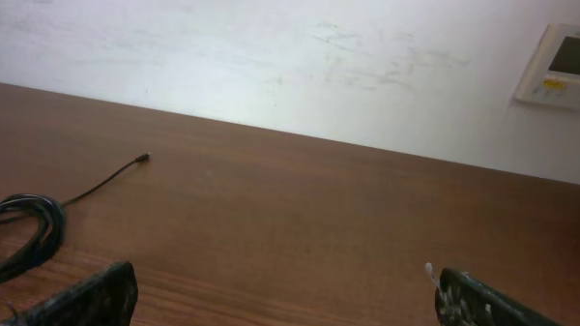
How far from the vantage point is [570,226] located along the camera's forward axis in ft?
1.528

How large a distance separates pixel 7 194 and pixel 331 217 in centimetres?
38.7

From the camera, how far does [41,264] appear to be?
0.935ft

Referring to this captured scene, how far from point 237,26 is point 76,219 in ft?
1.308

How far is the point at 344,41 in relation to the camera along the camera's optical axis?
1.795 feet

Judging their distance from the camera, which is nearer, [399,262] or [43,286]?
[43,286]

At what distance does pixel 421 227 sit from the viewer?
0.415m

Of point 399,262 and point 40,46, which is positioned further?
point 40,46

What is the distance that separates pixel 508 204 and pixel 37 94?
0.901m

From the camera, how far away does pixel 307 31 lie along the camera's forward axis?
54.7cm

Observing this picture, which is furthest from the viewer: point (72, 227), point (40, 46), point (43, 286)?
point (40, 46)

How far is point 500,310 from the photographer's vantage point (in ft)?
0.221

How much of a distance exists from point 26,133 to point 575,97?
914 mm

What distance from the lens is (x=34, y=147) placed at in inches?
17.96

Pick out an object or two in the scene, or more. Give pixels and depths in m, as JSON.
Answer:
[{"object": "coil", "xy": [21, 235], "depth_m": 0.311}, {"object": "wall panel", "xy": [563, 64], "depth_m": 0.518}]

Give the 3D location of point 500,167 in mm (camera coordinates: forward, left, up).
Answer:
(621, -419, -10)

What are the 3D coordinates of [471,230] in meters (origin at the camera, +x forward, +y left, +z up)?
(0.424, -0.247, -0.092)

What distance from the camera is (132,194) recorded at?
0.393 metres
